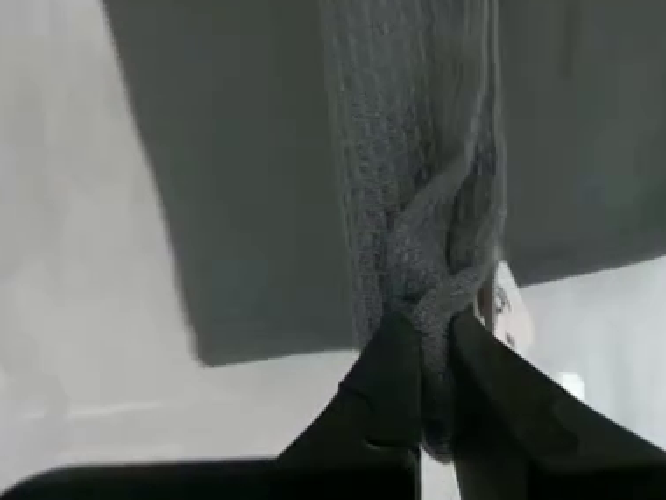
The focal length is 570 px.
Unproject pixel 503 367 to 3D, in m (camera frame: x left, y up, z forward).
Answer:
(-0.025, -0.017, 0.080)

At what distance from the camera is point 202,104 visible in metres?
0.26

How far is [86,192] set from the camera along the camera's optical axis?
10.89 inches

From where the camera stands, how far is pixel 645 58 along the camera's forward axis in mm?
216

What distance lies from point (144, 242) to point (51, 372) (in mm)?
89

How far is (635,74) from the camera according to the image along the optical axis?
0.715ft

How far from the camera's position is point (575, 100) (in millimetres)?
224

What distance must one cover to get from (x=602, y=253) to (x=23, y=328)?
281 millimetres

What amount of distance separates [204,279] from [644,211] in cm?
19.9

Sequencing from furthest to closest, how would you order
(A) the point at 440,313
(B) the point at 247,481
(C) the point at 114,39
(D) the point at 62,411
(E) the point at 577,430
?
1. (D) the point at 62,411
2. (C) the point at 114,39
3. (A) the point at 440,313
4. (E) the point at 577,430
5. (B) the point at 247,481

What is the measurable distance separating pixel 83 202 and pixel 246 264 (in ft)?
0.27

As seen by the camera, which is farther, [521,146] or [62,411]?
[62,411]

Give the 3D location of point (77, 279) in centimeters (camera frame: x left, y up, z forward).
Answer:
(12.3, -1.4, 28.8)

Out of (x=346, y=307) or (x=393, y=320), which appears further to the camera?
(x=346, y=307)

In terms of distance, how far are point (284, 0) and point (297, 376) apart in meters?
0.17

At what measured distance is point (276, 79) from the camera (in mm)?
247

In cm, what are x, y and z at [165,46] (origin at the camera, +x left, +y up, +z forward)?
(7.3, 8.9, 25.4)

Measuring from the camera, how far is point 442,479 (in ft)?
0.89

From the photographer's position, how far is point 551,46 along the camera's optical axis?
8.75 inches

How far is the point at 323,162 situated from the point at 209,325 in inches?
3.80

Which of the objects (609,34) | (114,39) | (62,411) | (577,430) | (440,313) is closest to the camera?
(577,430)

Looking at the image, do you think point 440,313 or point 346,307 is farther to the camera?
point 346,307

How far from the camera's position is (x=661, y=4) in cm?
21.1
